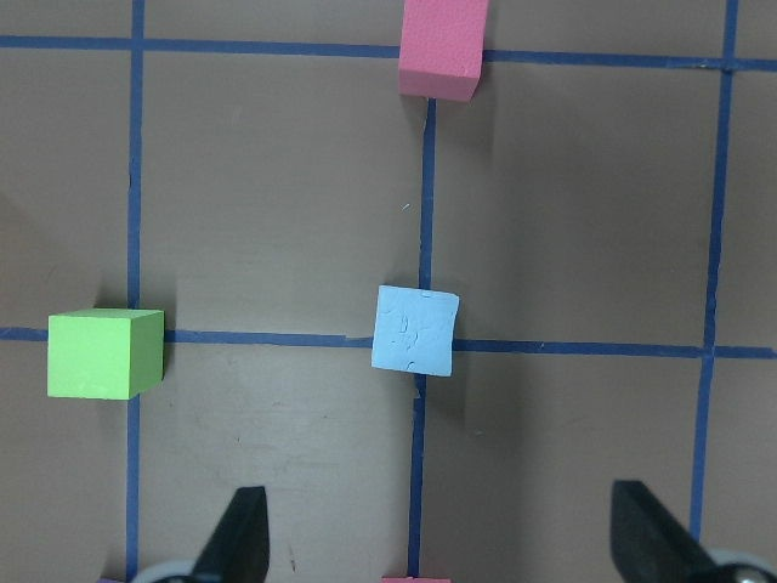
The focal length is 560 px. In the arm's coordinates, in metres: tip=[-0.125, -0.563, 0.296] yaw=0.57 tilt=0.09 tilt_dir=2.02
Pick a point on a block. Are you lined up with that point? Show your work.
Block: at (103, 349)
Going straight down, the gripper lands at: (408, 363)
Error right in the image ≈ -0.221 m
Error up in the image ≈ 0.015 m
Image right, in the arm's axes = (cos(yaw), sin(yaw)) = (cos(0.57), sin(0.57)) = (0.842, 0.540)
Image up, in the arm's axes = (-sin(yaw), cos(yaw)) = (-0.540, 0.842)
Move = error right × image right + error up × image up = -0.221 × (0.842, 0.540) + 0.015 × (-0.540, 0.842) = (-0.194, -0.107) m
Target = tip + move = (-0.125, -0.563) + (-0.194, -0.107) = (-0.319, -0.670) m
Length of the move = √((-0.194)² + (-0.107)²) = 0.222 m
Lined up (within 0.02 m)? 0.222 ≥ 0.02, so no
